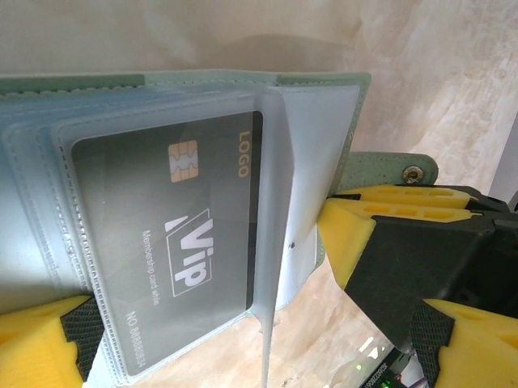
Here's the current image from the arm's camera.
To grasp the dark grey credit card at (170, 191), the jaws have to slide left.
The dark grey credit card is at a depth of 4 inches.
